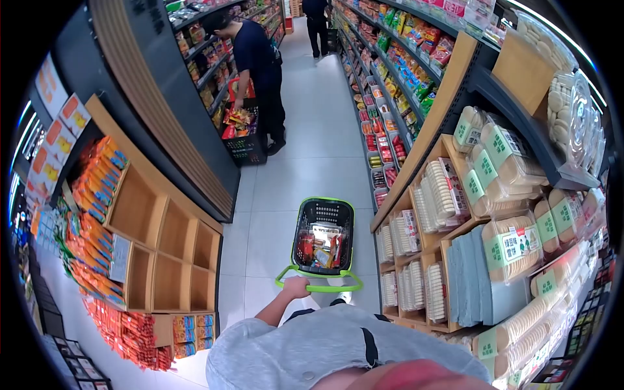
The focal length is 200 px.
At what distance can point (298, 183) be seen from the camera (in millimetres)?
1969

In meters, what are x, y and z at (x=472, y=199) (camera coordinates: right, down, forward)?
(0.453, -0.007, 0.446)

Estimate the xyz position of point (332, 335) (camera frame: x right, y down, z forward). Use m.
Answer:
(0.027, 0.218, 0.274)

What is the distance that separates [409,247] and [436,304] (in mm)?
404

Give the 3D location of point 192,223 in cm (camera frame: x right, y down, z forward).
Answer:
(-87.2, 15.7, 122.7)

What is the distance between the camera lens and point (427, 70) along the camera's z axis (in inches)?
26.16

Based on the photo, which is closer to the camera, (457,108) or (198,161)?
(457,108)

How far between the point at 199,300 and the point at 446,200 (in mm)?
1740

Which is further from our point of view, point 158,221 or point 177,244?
point 177,244

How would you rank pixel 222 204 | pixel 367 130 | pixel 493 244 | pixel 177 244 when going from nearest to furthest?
pixel 493 244 → pixel 177 244 → pixel 222 204 → pixel 367 130

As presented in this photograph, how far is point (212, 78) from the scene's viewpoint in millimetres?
1314

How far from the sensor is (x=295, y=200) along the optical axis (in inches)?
74.04

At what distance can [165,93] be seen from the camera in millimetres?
738

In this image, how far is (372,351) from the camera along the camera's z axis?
22.4cm

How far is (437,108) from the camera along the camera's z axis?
54.5 cm

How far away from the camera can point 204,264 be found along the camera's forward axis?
4.448 feet

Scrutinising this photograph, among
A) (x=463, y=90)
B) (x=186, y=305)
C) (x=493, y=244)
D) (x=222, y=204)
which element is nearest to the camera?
(x=493, y=244)

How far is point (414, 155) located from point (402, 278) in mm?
649

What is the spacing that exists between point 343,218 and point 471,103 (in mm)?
1111

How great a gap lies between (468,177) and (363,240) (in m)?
1.160

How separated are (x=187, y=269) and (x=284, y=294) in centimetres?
89.8

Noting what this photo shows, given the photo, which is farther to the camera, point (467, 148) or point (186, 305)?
point (186, 305)

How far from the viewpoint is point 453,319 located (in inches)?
18.18
